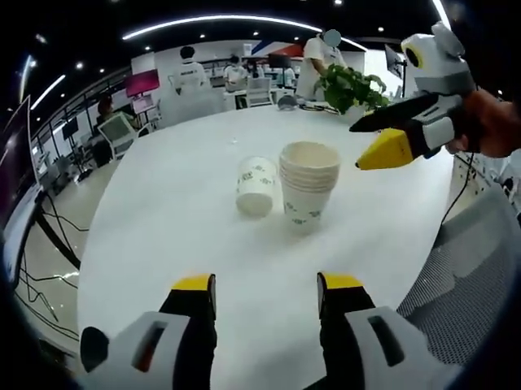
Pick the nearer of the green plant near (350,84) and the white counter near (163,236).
The white counter.
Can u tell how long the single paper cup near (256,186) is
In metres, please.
0.100 metres.
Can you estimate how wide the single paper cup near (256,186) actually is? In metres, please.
0.059 metres.
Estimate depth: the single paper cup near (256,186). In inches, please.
9.9 inches.
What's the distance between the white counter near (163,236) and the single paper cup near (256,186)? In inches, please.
7.0 inches.
